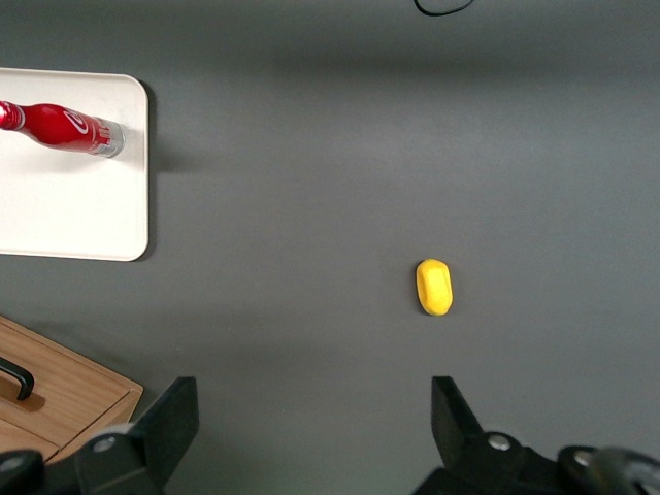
- the point at (58, 457) or the point at (36, 333) in front: The point at (58, 457).
- depth reading for the point at (163, 177): 22.9 inches.
- depth of the point at (463, 250): 23.3 inches.
- the point at (1, 245) distance to camera: 23.5 inches.
- the point at (299, 161) depth estimate: 22.7 inches.
- the point at (58, 234) camera distance: 23.4 inches.
